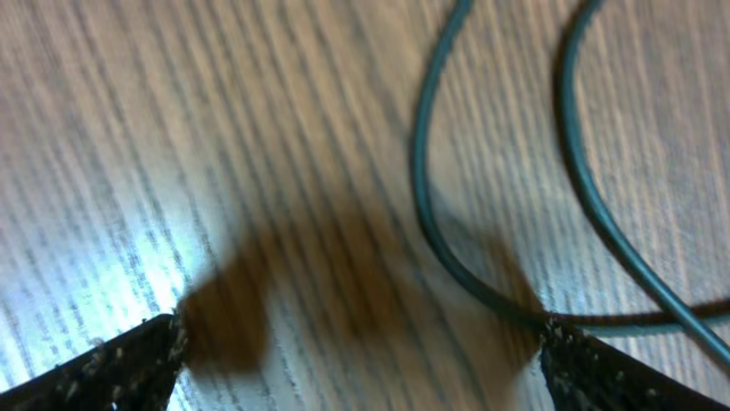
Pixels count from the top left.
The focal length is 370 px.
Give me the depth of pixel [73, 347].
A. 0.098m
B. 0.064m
A
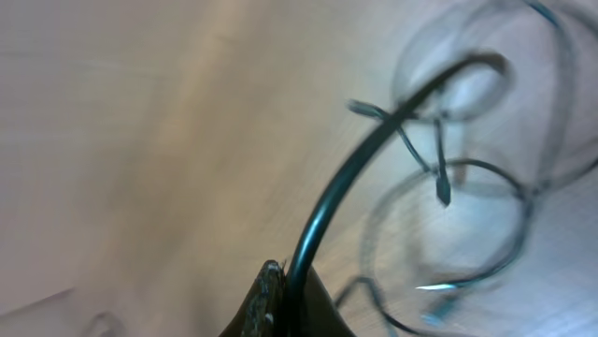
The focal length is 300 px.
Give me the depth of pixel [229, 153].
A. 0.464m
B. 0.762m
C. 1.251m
A
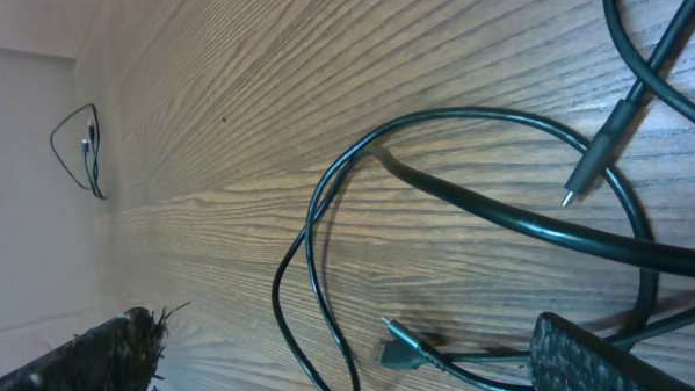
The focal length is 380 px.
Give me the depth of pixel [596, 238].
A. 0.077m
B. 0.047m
A
